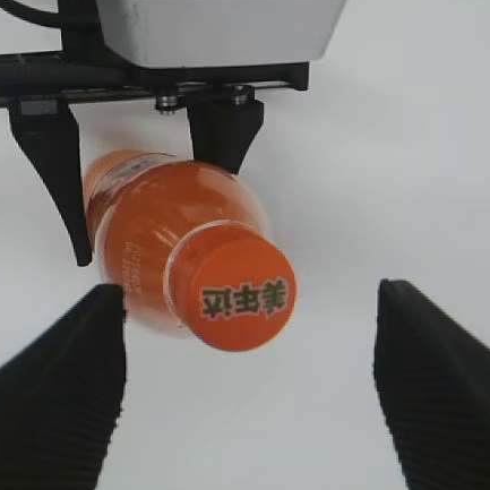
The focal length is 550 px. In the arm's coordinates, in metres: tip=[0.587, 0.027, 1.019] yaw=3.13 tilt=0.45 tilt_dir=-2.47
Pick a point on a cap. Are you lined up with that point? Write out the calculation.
Cap: at (233, 290)
Spot straight below the gripper: (234, 307)
Gap right in the image: about 0.000 m
Gap up in the image: about 0.004 m
Image right, in the arm's axes = (cos(yaw), sin(yaw)) = (cos(3.13), sin(3.13)) = (-1.000, 0.012)
Image up, in the arm's axes = (-sin(yaw), cos(yaw)) = (-0.012, -1.000)
Move = gap right * image right + gap up * image up = 0.000 * (-1.000, 0.012) + 0.004 * (-0.012, -1.000) = (0.000, -0.004) m
Goal = tip + move = (0.587, 0.027) + (0.000, -0.004) = (0.587, 0.023) m
Distance to move = sqrt(0.000^2 + (-0.004)^2) = 0.004 m
Lined up (within 0.02 m)? 0.004 < 0.02, so yes
